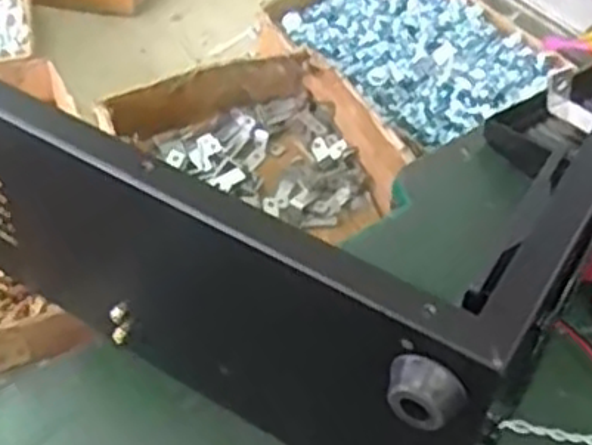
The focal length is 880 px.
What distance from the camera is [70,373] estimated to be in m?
0.401

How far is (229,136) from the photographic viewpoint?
61.1 centimetres

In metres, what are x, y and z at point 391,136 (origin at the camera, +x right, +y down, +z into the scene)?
(0.061, -0.055, 0.564)

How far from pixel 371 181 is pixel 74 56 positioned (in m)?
0.279

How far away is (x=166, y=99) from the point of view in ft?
1.964

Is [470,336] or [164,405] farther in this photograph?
[164,405]

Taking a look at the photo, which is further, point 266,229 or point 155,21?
point 155,21

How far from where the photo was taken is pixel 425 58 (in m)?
0.627

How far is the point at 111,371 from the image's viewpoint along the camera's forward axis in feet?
1.315

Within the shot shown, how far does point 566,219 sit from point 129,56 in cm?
46.2

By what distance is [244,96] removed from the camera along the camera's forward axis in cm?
62.8

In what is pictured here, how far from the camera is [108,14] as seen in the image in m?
0.716

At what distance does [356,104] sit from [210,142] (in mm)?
103

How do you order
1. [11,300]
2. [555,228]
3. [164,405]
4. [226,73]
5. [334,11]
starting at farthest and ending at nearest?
[334,11], [226,73], [11,300], [164,405], [555,228]

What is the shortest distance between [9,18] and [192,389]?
0.392 metres

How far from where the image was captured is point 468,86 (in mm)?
601

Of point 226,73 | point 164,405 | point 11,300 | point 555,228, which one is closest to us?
point 555,228

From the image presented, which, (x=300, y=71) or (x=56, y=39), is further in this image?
(x=56, y=39)

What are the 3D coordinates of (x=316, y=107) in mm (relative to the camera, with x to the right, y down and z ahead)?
(15, -81, 621)

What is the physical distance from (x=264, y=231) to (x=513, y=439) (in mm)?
172

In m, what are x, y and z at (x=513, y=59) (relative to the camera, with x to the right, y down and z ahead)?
(0.155, -0.116, 0.632)

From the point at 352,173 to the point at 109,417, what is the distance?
261 mm

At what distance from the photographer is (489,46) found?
64.2 cm
